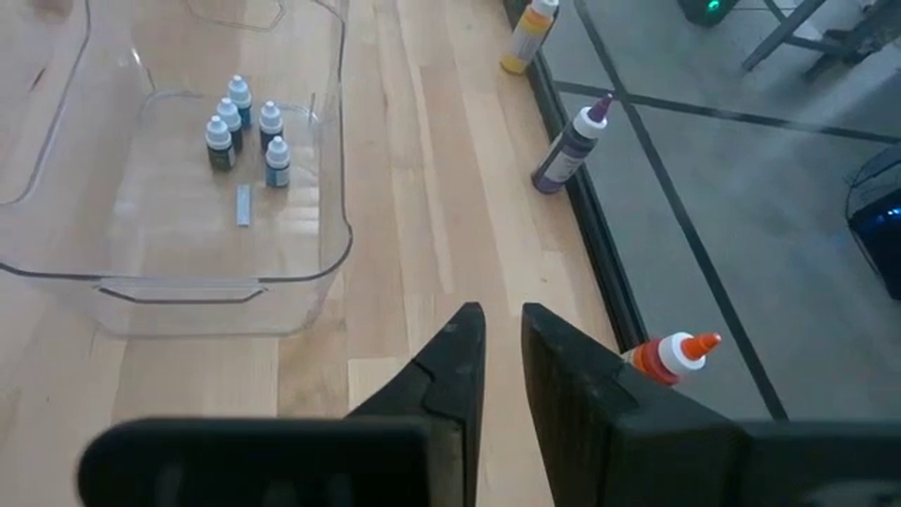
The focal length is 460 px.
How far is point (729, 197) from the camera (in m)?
2.059
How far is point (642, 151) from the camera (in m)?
2.028
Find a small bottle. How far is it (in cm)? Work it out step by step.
Location: (668, 358)
Endpoints: (666, 336), (684, 376)
Size in the image = sqrt((684 - 666)**2 + (376 - 336)**2) = 44 px
Real size ~ 2.8 cm
Distance = focal length * real size / size in the image = 460 * 2.8 / 44 = 29.3 cm
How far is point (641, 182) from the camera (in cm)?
191.5
